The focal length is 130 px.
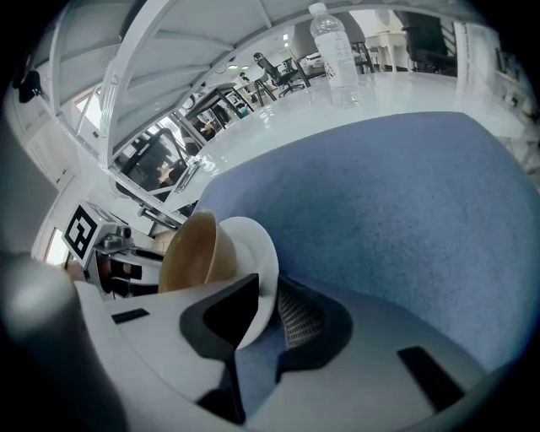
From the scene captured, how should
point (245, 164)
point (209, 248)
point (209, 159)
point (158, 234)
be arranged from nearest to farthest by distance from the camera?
1. point (209, 248)
2. point (245, 164)
3. point (209, 159)
4. point (158, 234)

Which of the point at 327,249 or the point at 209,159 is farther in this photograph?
the point at 209,159

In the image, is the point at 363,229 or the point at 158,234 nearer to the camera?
the point at 363,229

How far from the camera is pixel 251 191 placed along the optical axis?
0.656ft

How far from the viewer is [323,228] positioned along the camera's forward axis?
0.113 m

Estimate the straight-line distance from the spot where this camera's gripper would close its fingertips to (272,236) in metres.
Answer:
0.043

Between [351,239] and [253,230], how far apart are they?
0.309 feet

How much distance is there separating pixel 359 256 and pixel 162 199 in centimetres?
80.5

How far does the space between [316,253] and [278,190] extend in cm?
9.7

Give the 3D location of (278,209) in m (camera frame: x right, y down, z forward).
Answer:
(0.009, -0.005, 0.153)

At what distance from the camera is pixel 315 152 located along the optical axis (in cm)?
17.2

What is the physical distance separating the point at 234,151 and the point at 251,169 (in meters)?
0.170

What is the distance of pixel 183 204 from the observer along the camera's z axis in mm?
464

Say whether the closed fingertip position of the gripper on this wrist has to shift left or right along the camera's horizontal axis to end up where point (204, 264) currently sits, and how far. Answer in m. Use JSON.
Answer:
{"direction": "left", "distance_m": 0.081}

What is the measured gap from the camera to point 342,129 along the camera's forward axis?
0.172m

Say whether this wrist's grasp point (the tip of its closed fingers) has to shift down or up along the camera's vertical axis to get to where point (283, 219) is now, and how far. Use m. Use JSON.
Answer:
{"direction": "up", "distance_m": 0.047}

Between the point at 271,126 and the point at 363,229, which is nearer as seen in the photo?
the point at 363,229

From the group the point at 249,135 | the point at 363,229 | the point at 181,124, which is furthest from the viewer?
the point at 181,124

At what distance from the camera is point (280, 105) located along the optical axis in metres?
0.455

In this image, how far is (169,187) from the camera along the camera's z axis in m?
0.573

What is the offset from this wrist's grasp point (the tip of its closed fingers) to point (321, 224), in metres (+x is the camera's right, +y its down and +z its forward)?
(0.055, -0.043, 0.010)

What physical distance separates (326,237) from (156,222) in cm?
136.4

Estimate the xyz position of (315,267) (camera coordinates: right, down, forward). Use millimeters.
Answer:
(37, 45, 99)

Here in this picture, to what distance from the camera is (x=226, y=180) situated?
27.0cm

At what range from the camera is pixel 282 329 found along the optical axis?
8.4cm

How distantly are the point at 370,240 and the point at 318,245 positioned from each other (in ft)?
0.145

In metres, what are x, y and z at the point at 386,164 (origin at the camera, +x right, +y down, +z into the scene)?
(0.127, -0.054, 0.107)
